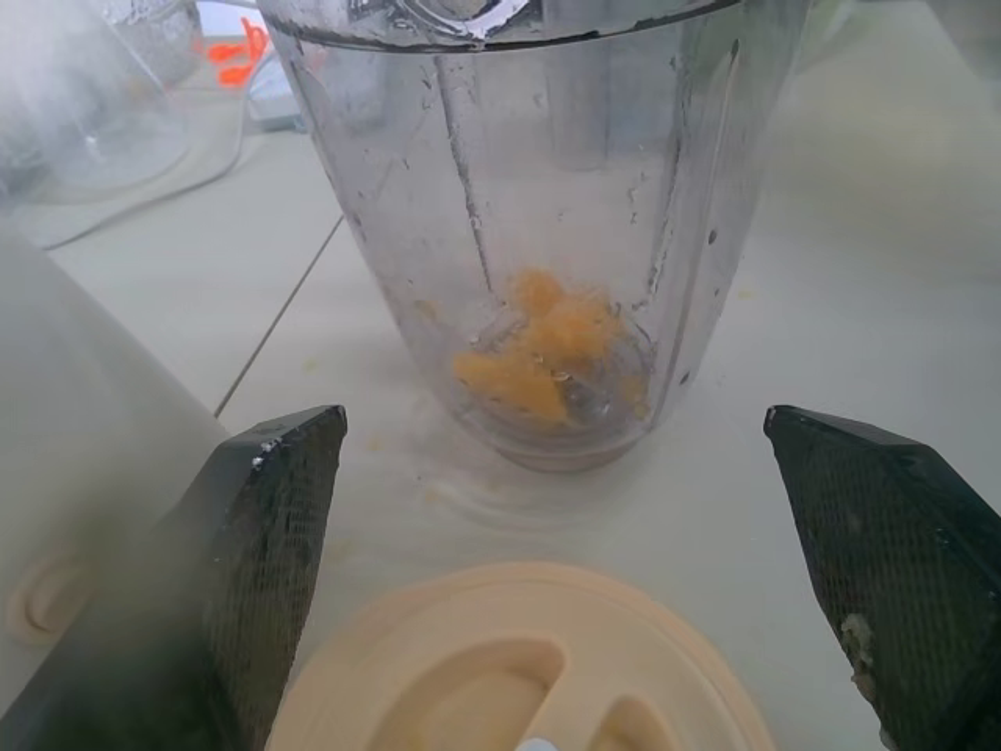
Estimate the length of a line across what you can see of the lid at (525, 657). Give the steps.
Real span ≈ 10.9 cm
Endpoints: (313, 657), (720, 657)
Span in the image = 720 − 313 = 407 px
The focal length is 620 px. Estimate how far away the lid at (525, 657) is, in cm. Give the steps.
Distance from the camera = focal length × real span / span in the image = 620 × 10.9 / 407 = 16.6 cm
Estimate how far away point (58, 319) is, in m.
0.137
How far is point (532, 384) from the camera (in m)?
0.175
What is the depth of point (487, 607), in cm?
17.1
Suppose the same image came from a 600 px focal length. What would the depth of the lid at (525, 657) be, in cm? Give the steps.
Distance from the camera = focal length × real span / span in the image = 600 × 10.9 / 407 = 16.1 cm
